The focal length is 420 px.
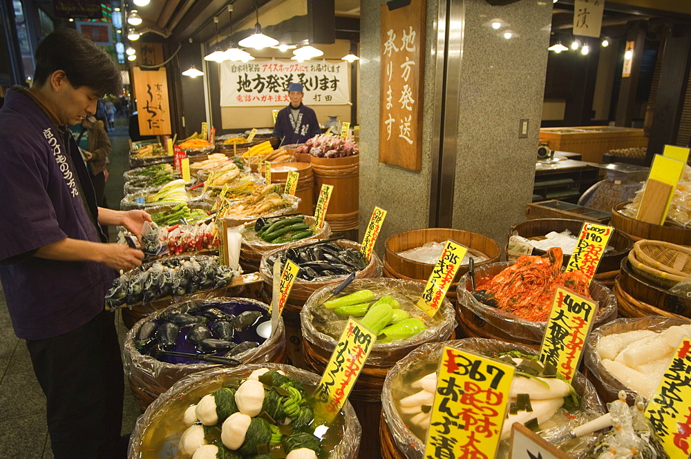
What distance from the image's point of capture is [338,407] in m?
1.51

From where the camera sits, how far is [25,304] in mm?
2031

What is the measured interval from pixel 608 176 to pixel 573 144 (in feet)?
19.4

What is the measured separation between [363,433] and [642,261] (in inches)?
65.5

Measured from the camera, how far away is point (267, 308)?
2.28 m

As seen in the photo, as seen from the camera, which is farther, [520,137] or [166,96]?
[166,96]

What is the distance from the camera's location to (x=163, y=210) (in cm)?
407

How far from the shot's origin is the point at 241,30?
1030 cm

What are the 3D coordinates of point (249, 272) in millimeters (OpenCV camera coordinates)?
(-714, 320, 3148)

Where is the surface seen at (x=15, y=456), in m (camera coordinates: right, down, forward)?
(-2.24, 1.54, 2.86)

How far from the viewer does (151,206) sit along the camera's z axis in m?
4.09

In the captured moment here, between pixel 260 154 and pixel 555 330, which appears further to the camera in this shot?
pixel 260 154

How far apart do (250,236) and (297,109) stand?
5.48 m

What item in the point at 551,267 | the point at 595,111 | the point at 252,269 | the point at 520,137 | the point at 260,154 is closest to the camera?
the point at 551,267

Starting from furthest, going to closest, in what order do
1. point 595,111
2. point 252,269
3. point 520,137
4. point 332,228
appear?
point 595,111, point 332,228, point 520,137, point 252,269

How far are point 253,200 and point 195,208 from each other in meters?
0.60

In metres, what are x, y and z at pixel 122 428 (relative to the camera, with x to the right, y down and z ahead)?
(-1.65, 1.48, 3.12)

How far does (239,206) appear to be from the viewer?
4.09 metres

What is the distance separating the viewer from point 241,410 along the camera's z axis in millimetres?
1436

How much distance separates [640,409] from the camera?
1253 millimetres

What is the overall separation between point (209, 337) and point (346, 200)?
403 centimetres

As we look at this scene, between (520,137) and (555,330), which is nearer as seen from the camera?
(555,330)

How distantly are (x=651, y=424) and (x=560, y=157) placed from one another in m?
7.27
